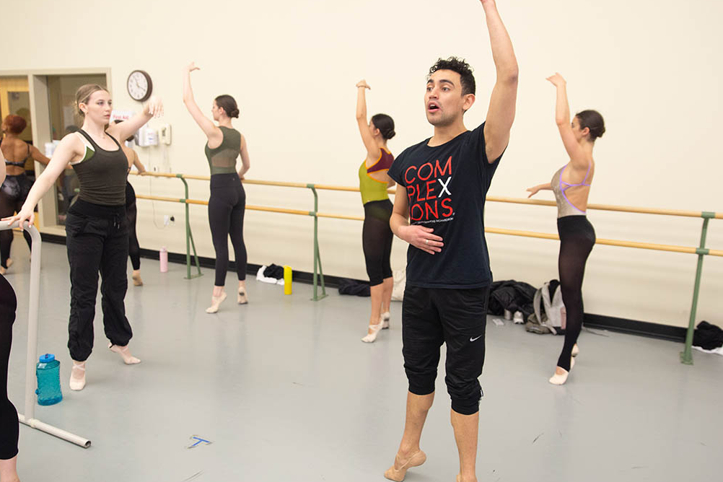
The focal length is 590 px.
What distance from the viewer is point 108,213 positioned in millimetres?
3195

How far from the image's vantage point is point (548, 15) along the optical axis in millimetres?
4757

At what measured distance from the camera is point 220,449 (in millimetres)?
2706

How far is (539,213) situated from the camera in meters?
4.97

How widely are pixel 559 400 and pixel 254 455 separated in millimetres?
1751

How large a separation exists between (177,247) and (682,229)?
5.23m

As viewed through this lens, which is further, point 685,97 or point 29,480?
point 685,97

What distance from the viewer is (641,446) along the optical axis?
9.27 feet

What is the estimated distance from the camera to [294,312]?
497 cm

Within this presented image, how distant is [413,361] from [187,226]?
167 inches

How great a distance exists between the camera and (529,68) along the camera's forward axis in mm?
4863

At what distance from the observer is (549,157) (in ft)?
16.0

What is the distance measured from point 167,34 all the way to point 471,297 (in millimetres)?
5698

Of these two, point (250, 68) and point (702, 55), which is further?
point (250, 68)

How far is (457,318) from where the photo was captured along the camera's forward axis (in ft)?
7.10

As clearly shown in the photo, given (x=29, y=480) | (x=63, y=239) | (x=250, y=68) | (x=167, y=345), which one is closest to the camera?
(x=29, y=480)

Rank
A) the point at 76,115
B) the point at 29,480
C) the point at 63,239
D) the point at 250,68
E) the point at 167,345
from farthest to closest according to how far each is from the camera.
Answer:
the point at 63,239, the point at 250,68, the point at 167,345, the point at 76,115, the point at 29,480

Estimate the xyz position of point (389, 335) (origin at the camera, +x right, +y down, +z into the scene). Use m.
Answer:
(0.21, 0.71, 4.45)

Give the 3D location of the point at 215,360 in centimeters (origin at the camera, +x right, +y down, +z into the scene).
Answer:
(-94, 77, 382)

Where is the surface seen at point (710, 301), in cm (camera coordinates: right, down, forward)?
(267, 47, 447)

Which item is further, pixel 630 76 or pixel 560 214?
pixel 630 76

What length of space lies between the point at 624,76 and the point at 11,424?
14.9 feet

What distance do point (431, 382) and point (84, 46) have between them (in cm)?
671
